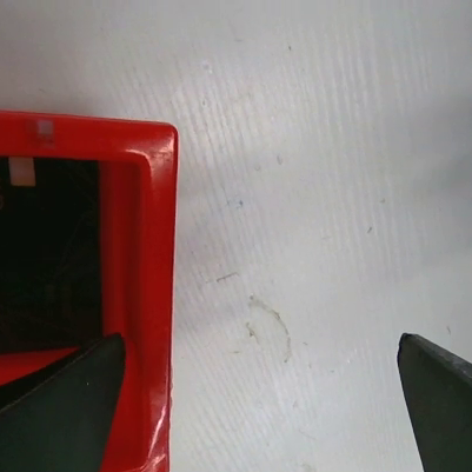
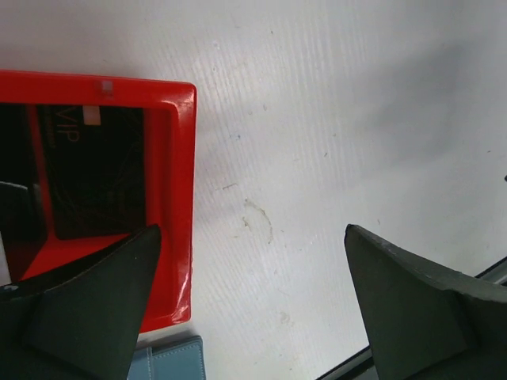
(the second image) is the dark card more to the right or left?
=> left
